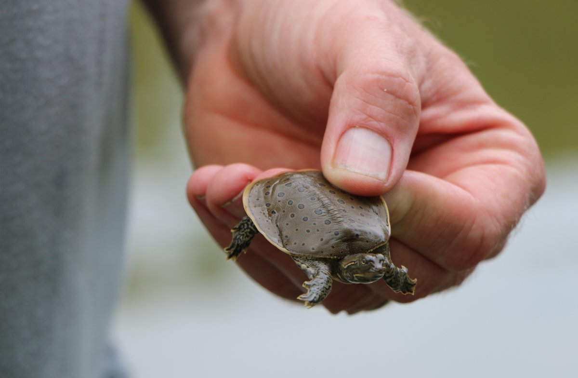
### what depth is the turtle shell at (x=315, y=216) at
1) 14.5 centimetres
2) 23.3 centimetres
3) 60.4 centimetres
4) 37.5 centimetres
2

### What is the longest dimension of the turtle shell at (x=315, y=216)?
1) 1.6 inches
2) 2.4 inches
1

